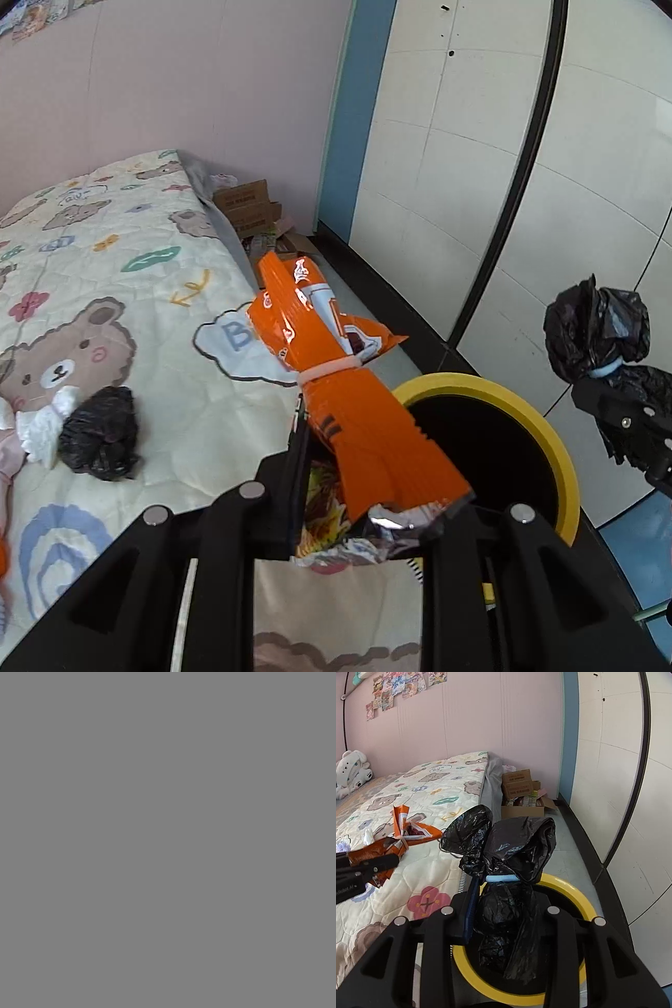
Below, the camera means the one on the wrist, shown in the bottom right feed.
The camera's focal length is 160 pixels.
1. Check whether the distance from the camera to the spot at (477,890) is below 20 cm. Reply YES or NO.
YES
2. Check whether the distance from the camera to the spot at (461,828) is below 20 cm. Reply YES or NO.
YES
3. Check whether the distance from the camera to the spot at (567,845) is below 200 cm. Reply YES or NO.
YES
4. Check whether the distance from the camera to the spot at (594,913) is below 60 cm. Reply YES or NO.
YES
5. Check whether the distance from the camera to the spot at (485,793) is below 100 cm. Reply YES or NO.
YES
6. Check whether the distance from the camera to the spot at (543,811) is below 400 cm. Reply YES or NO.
YES
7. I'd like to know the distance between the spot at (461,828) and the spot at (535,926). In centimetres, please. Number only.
7.8
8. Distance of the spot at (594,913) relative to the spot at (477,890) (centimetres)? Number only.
27.1
